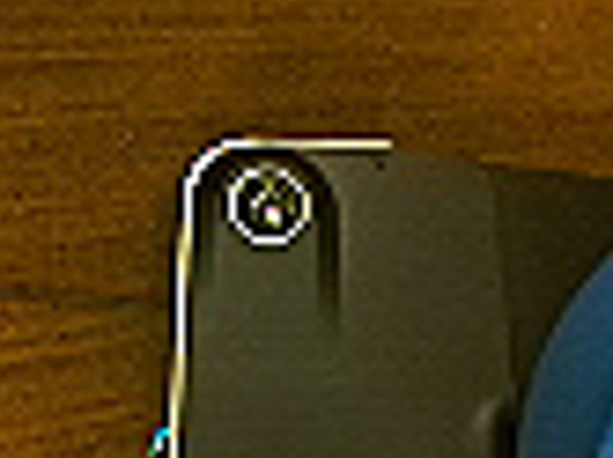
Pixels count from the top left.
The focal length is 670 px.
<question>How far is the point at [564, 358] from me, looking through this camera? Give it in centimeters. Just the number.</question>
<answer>14.4</answer>
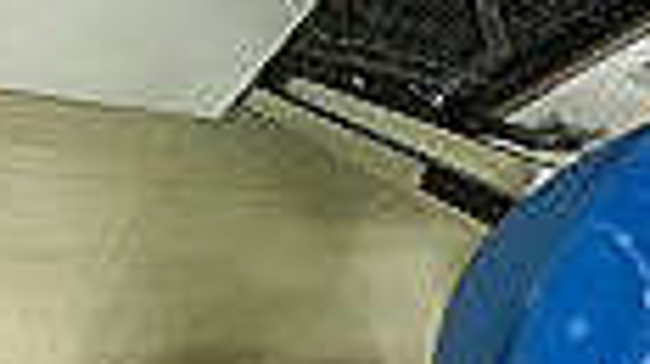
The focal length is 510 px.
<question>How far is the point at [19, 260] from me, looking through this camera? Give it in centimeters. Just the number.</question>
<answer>85.2</answer>
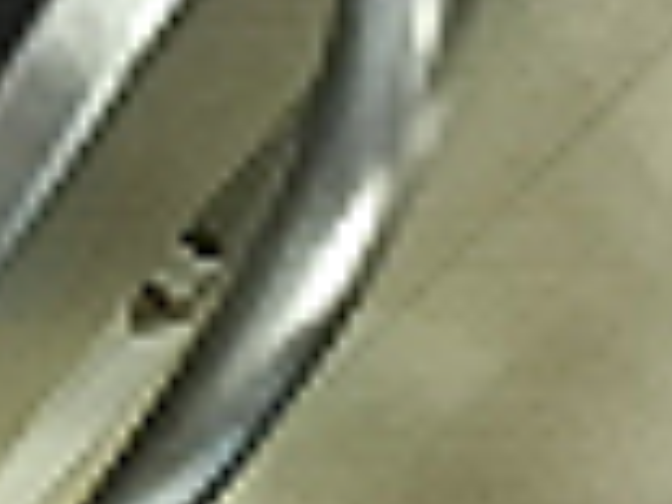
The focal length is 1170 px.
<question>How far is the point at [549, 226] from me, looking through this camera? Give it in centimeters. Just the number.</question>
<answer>95.8</answer>
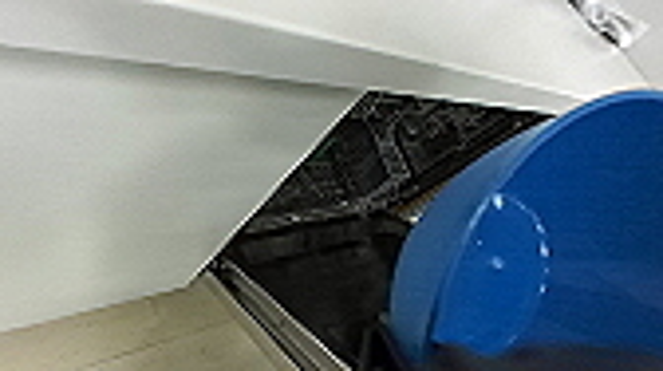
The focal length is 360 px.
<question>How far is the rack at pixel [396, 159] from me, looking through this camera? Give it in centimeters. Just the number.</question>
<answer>93.3</answer>
